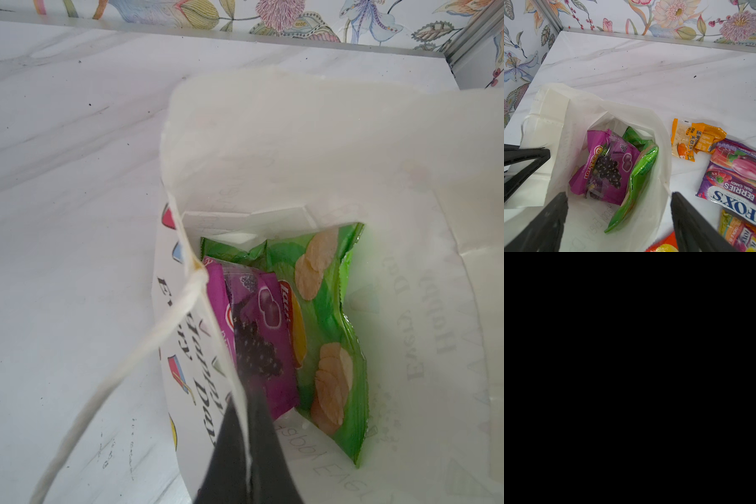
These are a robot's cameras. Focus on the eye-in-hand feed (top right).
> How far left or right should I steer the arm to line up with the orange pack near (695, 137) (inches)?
8.0 in right
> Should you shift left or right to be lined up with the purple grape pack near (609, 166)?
Left
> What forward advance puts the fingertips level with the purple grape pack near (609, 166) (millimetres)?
Approximately 129 mm
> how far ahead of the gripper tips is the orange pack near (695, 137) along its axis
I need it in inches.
Approximately 9.2 in
